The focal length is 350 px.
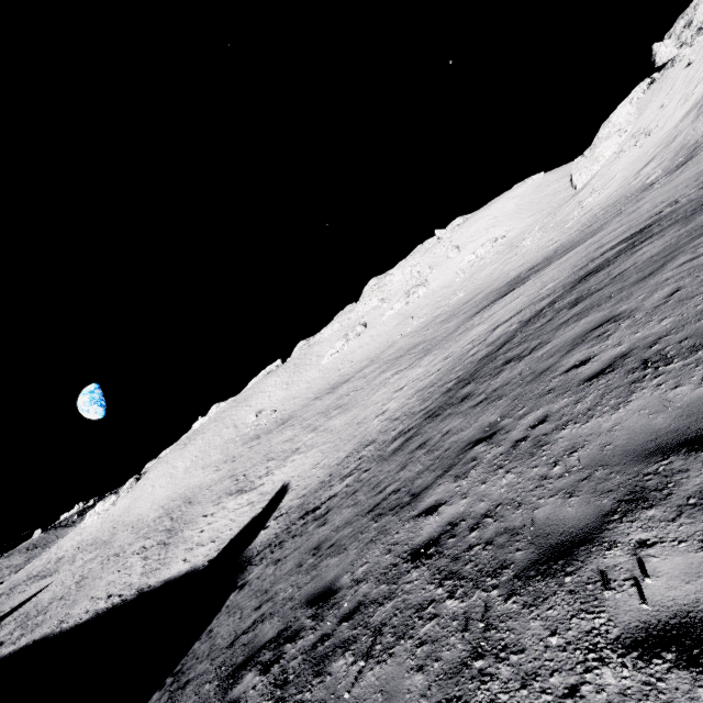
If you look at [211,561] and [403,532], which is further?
[211,561]

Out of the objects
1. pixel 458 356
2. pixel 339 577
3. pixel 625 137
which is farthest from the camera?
pixel 625 137

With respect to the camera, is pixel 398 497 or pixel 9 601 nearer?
pixel 398 497

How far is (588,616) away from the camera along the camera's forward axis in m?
2.49

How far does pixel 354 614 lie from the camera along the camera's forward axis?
15.7 ft

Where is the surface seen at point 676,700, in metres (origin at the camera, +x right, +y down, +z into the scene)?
(1.70, 1.83, 1.84)

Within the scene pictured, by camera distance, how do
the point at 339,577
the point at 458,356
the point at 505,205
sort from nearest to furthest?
the point at 339,577 < the point at 458,356 < the point at 505,205

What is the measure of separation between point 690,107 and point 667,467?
57991 mm

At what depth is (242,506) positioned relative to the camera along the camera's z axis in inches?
1331

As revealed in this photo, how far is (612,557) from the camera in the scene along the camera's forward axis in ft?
9.04

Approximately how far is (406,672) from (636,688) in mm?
1906

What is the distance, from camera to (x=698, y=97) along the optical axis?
3903cm

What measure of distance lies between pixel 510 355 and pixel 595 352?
551cm

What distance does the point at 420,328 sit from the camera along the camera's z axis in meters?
56.1

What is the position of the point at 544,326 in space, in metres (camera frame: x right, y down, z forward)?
(7.03, -0.90, 12.81)

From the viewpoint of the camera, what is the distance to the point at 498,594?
3.24 metres

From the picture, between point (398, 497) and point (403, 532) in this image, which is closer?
point (403, 532)

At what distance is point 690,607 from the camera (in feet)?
7.05

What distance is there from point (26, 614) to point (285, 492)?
42.0 meters

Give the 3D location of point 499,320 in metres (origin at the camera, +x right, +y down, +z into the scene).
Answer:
(9.10, -1.93, 21.66)

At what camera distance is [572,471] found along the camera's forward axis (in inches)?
163

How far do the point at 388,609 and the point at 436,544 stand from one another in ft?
3.45

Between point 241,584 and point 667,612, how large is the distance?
54.9 feet
